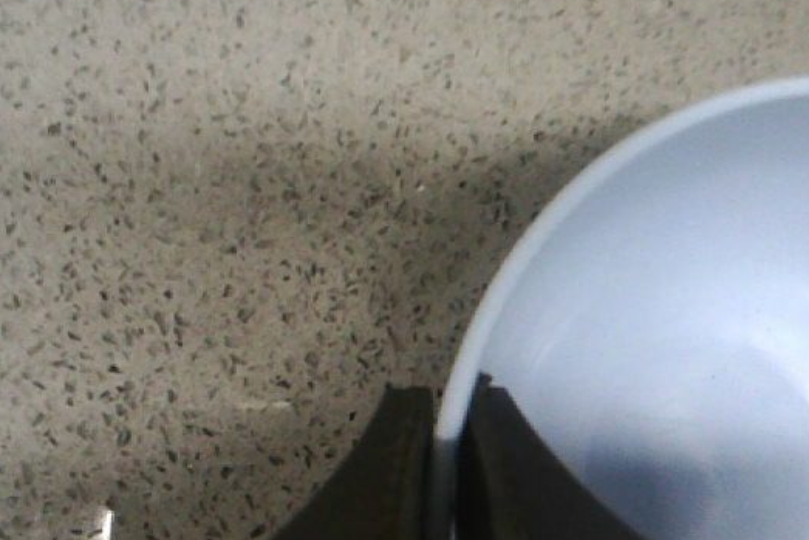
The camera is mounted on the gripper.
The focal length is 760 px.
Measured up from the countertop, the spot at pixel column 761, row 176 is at 30 millimeters.
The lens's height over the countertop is 164 millimeters.
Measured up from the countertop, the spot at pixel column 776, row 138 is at 41 millimeters.
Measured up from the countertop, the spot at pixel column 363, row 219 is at 0 millimeters.
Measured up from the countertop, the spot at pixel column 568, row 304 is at 16 millimeters.
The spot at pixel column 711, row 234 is 18 millimeters above the countertop.
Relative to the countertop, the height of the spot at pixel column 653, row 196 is 30 millimeters.
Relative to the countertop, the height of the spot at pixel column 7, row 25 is 0 millimeters.
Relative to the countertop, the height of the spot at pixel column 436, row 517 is 52 millimeters.
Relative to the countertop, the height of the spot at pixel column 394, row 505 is 78 millimeters.
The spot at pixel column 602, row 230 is 26 millimeters above the countertop.
